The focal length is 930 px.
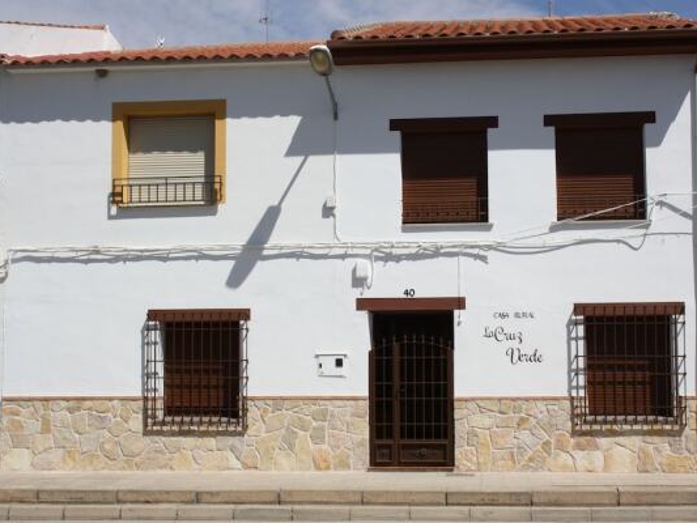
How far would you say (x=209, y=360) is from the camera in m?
12.4

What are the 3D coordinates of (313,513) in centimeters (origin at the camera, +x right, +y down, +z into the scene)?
(-39, 279, 1030)

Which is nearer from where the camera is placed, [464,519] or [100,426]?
[464,519]

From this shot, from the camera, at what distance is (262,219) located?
40.3 ft

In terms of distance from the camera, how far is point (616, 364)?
1176 centimetres

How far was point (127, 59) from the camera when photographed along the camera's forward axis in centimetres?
1242

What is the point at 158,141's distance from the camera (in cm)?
1274

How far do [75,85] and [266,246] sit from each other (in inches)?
137

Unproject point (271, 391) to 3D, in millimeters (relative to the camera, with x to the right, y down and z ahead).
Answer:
(-1004, 1695, 12118)

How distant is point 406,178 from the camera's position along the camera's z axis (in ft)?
40.2

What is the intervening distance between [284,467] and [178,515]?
6.37ft

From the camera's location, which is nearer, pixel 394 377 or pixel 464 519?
pixel 464 519

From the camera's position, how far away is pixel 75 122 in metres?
12.7

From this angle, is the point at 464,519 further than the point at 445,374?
No

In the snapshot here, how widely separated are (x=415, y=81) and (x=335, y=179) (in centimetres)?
167

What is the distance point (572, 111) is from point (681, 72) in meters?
1.48

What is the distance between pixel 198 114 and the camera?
41.3ft

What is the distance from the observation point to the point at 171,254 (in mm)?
12397

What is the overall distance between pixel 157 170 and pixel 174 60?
1491mm

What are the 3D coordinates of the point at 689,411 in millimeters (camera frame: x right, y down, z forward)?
(4271, 1874, 11496)

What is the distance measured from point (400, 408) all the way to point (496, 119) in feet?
13.0
